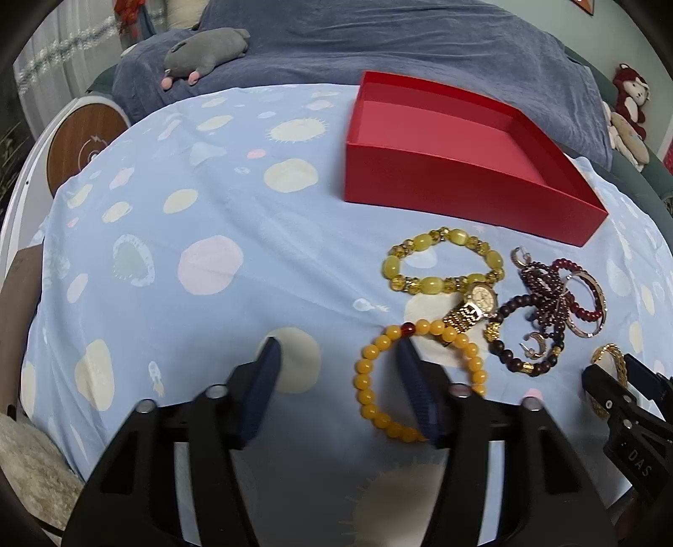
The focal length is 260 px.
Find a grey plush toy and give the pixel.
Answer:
(206, 52)

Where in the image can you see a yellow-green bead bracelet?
[441,261]

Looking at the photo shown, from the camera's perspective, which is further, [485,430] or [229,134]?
[229,134]

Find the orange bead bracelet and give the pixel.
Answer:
[365, 379]

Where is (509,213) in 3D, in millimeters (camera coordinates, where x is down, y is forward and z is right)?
(-45, 161, 131)

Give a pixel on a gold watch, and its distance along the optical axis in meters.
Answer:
(473, 309), 0.126 meters

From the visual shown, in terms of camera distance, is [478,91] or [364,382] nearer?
[364,382]

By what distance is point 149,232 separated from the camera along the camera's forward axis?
6.56 inches

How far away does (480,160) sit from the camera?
0.234 meters

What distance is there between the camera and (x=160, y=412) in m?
0.060

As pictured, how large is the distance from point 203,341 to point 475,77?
1214mm

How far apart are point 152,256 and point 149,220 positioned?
0.047 metres

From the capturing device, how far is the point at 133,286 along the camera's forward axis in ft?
0.454

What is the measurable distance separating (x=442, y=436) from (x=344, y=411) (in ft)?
0.179

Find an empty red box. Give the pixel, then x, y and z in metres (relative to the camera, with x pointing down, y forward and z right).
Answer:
[463, 177], at (-0.063, 0.146, 0.082)

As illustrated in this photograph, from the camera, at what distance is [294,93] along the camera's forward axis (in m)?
0.337

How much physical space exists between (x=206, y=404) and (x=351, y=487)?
0.074 metres

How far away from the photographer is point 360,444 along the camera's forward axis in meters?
0.097

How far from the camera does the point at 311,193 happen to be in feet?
0.615

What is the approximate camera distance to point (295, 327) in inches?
5.08

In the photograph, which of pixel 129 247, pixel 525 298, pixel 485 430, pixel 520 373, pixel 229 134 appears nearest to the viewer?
pixel 485 430

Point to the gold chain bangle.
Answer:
(609, 358)

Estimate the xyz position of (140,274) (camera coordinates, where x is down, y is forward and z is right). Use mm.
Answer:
(1, 144, -138)
